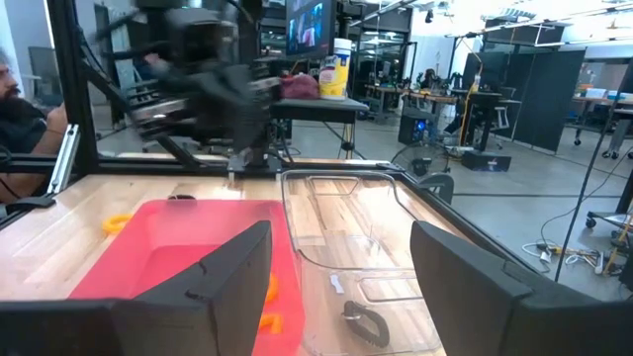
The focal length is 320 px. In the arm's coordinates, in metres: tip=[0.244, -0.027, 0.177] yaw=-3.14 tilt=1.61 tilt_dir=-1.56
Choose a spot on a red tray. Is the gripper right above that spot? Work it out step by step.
Red tray: pixel (172, 232)
Going straight down, the gripper lands: below the image
Gap right in the image ≈ -0.193 m
Gap up in the image ≈ 0.299 m
Image right, in the arm's axes = (cos(yaw), sin(yaw)) = (cos(-3.14), sin(-3.14)) = (-1.000, -0.002)
Image up, in the arm's axes = (-sin(yaw), cos(yaw)) = (0.002, -1.000)
Move = gap right × image right + gap up × image up = -0.193 × (-1.000, -0.002) + 0.299 × (0.002, -1.000) = (0.194, -0.299) m
Goal = tip + move = (0.244, -0.027) + (0.194, -0.299) = (0.438, -0.326) m
Length of the move = √(0.194² + (-0.299)²) = 0.356 m
Lined up (within 0.02 m)? 0.356 ≥ 0.02, so no
